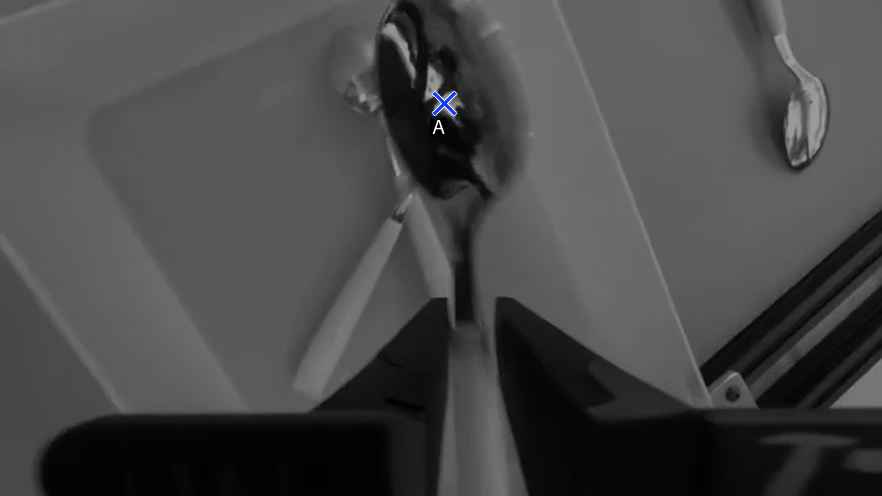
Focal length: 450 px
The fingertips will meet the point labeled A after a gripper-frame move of 1.0 centimetres left, 5.1 centimetres up and 2.2 centimetres forward.
